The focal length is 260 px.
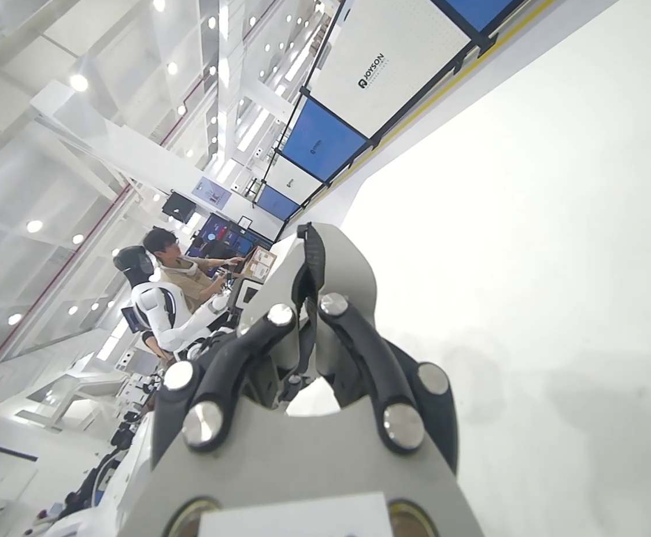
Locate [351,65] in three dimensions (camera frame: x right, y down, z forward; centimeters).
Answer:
(21.1, -166.3, 192.4)

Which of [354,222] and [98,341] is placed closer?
[354,222]

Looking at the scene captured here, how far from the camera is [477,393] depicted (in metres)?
0.22

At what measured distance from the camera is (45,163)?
311.9 cm

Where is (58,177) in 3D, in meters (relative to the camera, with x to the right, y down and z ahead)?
(-3.599, -1.242, 3.377)

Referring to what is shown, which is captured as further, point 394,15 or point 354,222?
point 394,15

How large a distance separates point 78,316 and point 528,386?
6897 millimetres

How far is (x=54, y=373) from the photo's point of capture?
4.56 m

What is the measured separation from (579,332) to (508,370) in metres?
0.05

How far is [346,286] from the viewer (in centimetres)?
10.0

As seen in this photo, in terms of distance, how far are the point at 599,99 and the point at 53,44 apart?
4521mm

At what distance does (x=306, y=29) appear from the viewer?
5.03m

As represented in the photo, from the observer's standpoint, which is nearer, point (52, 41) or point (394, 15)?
point (394, 15)

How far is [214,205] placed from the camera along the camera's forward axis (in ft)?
11.97

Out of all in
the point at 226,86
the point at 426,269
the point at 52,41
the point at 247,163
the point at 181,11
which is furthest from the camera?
the point at 247,163

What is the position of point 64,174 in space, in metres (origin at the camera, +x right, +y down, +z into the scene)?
(-3.562, -1.296, 3.412)

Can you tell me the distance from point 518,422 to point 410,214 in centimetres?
30.3

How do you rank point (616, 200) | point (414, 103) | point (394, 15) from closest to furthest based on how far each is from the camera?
point (616, 200), point (394, 15), point (414, 103)

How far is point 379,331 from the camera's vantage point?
36.0cm

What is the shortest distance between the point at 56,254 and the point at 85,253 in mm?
350

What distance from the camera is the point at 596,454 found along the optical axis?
0.484 feet

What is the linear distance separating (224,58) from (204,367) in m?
5.70

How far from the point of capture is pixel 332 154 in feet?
9.69
